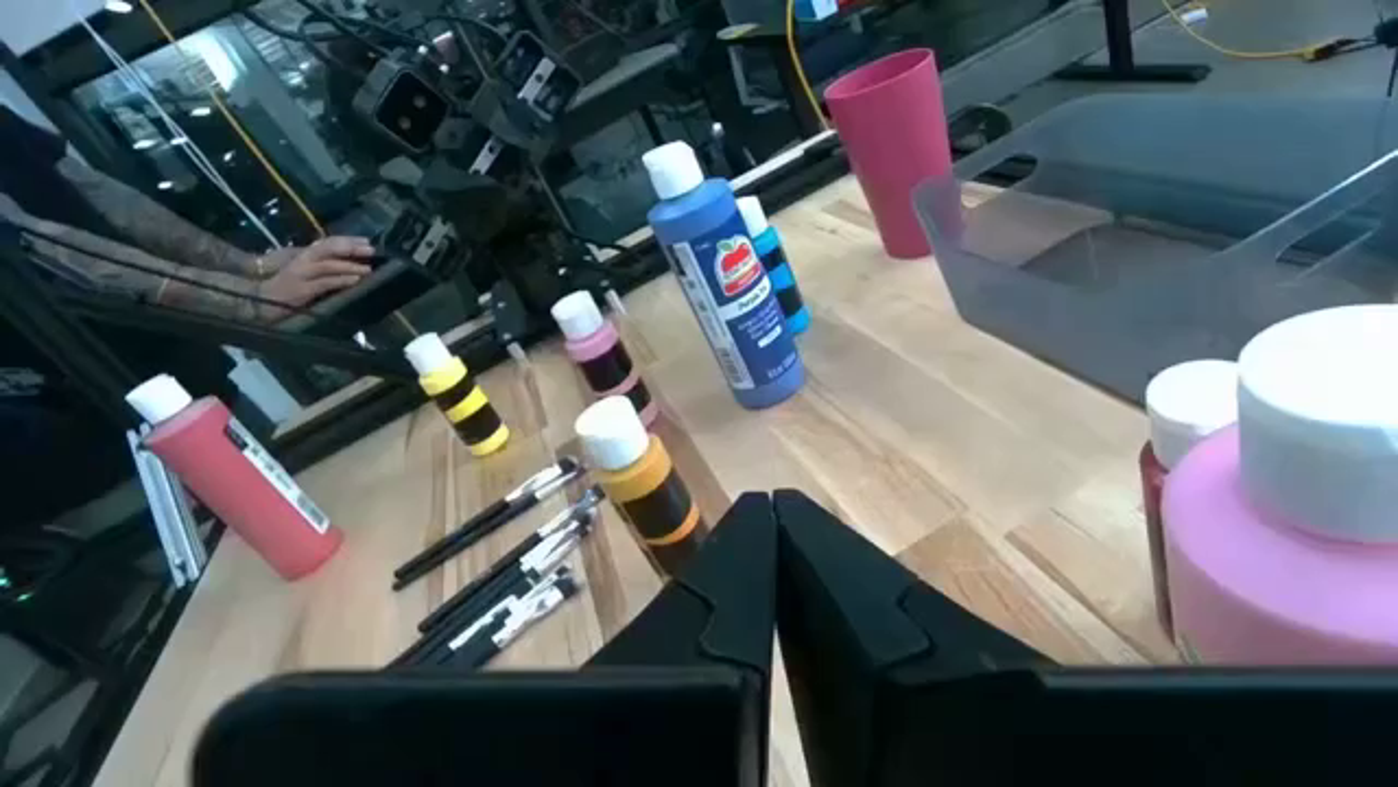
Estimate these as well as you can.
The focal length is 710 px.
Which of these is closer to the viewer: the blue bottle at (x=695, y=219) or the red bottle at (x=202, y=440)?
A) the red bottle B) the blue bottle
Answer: B
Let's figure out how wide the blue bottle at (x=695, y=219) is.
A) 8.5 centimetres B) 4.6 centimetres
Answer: B
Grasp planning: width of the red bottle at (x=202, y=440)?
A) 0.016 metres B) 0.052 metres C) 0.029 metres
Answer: B
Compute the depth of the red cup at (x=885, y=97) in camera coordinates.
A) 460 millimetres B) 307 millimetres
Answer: A
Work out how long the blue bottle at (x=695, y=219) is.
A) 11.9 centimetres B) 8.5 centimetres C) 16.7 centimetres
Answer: C
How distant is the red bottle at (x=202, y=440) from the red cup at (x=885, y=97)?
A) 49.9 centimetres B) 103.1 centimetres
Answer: A
